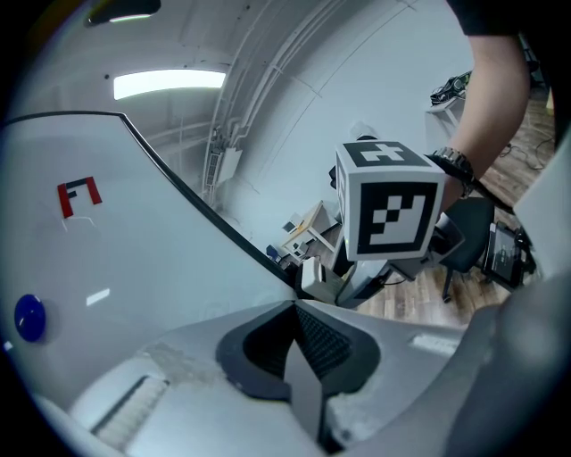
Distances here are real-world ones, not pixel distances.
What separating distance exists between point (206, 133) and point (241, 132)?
2.320 ft

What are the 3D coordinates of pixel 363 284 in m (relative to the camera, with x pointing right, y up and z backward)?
(0.077, -0.055, -0.128)

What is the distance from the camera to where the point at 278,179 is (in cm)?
289.8

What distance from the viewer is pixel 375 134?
1647 mm

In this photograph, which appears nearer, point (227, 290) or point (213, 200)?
point (227, 290)

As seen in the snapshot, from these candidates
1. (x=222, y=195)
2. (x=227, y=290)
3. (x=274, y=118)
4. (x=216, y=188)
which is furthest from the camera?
(x=222, y=195)

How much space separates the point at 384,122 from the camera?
1470mm

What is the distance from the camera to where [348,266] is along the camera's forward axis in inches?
7.68

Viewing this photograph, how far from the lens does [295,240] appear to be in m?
3.855

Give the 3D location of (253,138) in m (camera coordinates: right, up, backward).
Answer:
(-0.775, 1.989, -2.470)

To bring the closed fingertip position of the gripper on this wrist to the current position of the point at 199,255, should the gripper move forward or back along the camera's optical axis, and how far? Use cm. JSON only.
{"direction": "forward", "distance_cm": 2.7}

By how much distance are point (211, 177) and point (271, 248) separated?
110.50 inches

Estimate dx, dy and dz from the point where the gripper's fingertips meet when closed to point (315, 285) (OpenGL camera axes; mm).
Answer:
(24, -14, -54)

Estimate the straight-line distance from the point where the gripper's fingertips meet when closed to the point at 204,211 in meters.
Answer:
0.158

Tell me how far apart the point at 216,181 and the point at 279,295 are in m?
3.373

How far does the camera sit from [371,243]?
0.086m

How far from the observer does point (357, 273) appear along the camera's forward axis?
0.452 feet

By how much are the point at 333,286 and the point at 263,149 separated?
3069 millimetres

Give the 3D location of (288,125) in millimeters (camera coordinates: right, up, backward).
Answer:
(-34, 1961, -2086)

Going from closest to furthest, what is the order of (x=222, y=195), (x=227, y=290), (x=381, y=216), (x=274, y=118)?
(x=381, y=216), (x=227, y=290), (x=274, y=118), (x=222, y=195)

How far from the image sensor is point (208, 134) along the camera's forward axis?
6.547 feet

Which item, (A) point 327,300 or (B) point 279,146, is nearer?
(A) point 327,300

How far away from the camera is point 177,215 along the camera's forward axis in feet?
0.460

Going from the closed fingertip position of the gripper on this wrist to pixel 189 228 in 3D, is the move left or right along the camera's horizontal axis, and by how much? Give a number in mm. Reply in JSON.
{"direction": "left", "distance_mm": 132}

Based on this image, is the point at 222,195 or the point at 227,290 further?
the point at 222,195

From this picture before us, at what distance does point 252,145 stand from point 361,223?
326.5 centimetres

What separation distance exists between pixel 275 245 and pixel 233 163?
272.5 centimetres
